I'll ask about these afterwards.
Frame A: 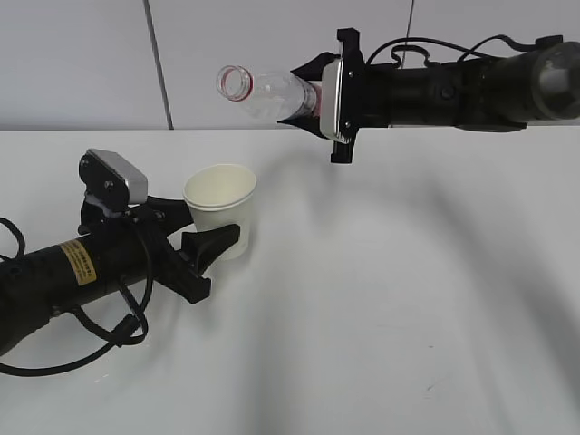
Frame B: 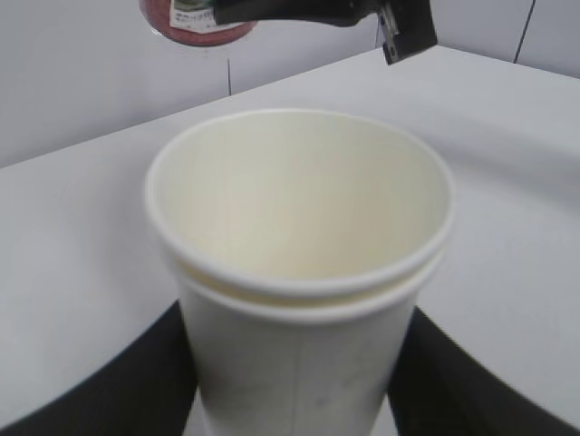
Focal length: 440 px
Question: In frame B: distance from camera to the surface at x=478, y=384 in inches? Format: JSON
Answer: {"answer_in": 3.2}

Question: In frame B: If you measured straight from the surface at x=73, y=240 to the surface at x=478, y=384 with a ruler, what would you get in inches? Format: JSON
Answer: {"answer_in": 10.9}

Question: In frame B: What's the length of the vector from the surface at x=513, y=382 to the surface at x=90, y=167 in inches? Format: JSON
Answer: {"answer_in": 13.3}

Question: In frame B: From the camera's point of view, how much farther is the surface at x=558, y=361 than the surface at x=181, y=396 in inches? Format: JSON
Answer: {"answer_in": 4.9}

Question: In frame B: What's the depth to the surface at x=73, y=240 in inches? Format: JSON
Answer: {"answer_in": 11.6}

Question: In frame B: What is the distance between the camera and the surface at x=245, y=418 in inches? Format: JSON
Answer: {"answer_in": 3.8}

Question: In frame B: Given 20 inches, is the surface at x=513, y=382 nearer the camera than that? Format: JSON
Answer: {"answer": true}

